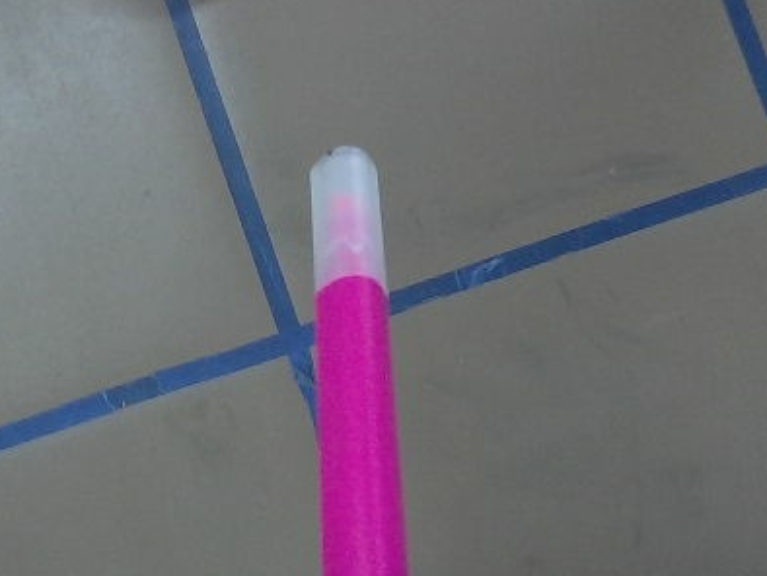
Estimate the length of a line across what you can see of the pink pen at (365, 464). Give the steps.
Physical size ≈ 1.4 cm
Opposite edges: (322, 468), (397, 462)
Size in the image = √((397 − 322)² + (468 − 462)²) = 75 px
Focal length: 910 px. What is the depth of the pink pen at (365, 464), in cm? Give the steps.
Distance from the camera = focal length × physical size ÷ size in the image = 910 × 1.4 ÷ 75 = 17.0 cm
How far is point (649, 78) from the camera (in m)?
0.405
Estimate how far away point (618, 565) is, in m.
0.393
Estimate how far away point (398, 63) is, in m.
0.403
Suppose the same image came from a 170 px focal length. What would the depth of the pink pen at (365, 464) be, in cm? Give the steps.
Distance from the camera = focal length × physical size ÷ size in the image = 170 × 1.4 ÷ 75 = 3.2 cm
